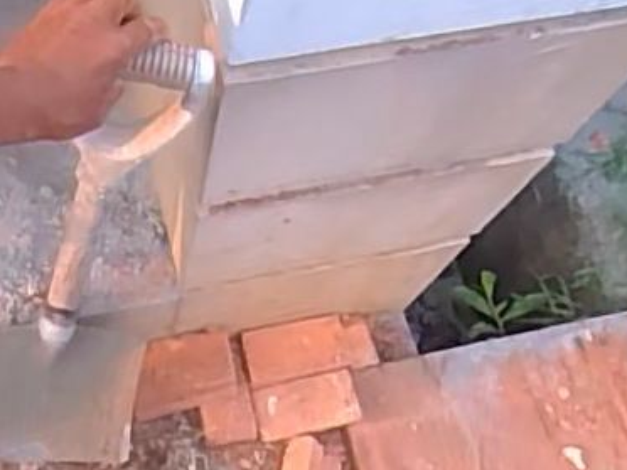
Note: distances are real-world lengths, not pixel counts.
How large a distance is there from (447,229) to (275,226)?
263mm

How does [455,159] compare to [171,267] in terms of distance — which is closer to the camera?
[455,159]

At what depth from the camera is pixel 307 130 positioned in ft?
2.774

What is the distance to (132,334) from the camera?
1161 millimetres

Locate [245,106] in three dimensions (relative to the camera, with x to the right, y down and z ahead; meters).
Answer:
(-0.055, -0.103, 0.769)

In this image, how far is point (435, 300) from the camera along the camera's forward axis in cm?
208.0

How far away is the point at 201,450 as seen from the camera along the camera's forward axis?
1.381 metres

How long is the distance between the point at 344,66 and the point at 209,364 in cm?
68.3

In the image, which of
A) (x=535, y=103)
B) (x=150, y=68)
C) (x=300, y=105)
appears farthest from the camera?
(x=535, y=103)

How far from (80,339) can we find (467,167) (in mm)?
485

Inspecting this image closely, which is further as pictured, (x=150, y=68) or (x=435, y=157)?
(x=435, y=157)

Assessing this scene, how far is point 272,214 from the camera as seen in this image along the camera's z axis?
3.338 feet

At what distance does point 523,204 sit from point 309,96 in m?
1.090

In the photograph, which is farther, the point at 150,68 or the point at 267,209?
the point at 267,209

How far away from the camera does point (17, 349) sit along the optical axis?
110.8cm

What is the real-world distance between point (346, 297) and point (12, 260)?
1.625ft

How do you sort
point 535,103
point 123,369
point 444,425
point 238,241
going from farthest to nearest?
1. point 444,425
2. point 123,369
3. point 238,241
4. point 535,103

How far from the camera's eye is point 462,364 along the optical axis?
1.523 meters

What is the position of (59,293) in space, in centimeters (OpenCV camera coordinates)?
(-25.8, 6.1, 95.0)

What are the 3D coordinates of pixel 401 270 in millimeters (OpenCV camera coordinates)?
(118, 48, 1341)

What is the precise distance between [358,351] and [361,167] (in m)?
0.567

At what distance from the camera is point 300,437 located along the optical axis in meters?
1.439

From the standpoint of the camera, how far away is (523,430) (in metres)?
1.507
